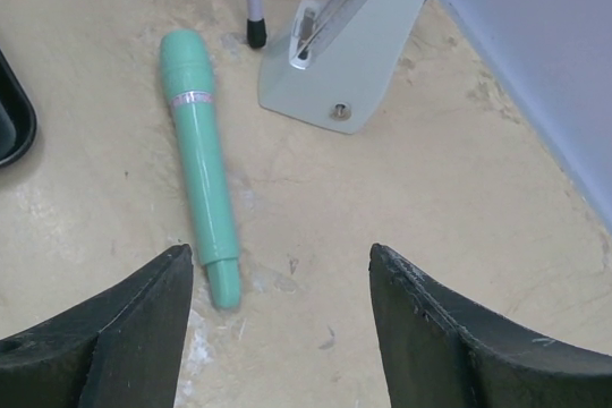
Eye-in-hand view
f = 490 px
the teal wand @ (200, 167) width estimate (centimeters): 3.4
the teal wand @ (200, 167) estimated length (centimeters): 23.1
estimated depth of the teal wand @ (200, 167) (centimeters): 39.5
